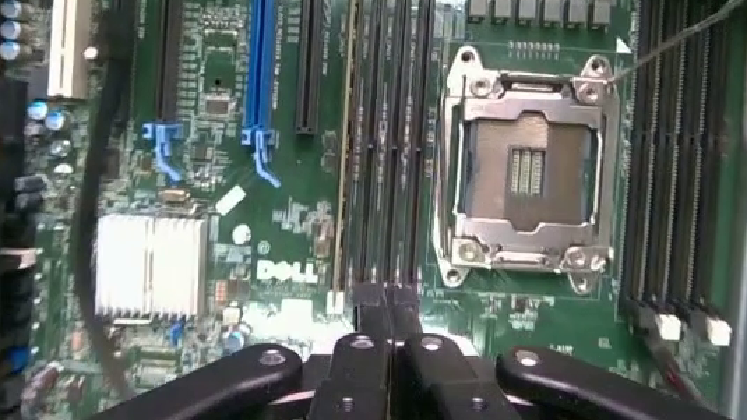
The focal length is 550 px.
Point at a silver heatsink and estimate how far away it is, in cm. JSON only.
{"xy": [154, 265], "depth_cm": 23.2}
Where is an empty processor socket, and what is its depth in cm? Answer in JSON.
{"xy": [522, 165], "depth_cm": 23.6}
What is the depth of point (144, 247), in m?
0.233
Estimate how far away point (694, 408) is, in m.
0.085
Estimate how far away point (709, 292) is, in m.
0.235
